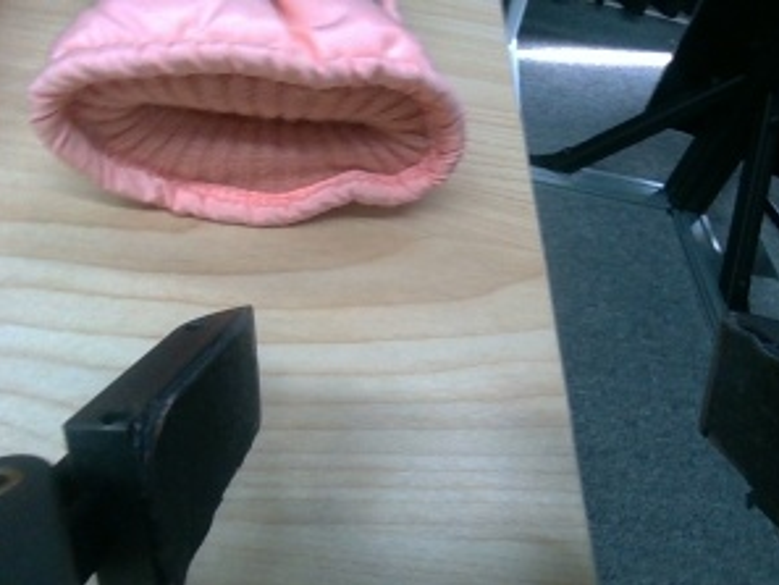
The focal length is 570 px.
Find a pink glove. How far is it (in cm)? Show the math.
Pixel: (253, 111)
Endpoints: (32, 112), (457, 112)
Size in the image = 457 - 32 = 425 px
Physical size ≈ 9.6 cm
Depth = focal length · physical size / size in the image = 570 · 9.6 / 425 = 12.9 cm
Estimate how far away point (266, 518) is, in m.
0.110
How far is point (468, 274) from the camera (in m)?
0.161
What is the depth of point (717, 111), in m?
1.139
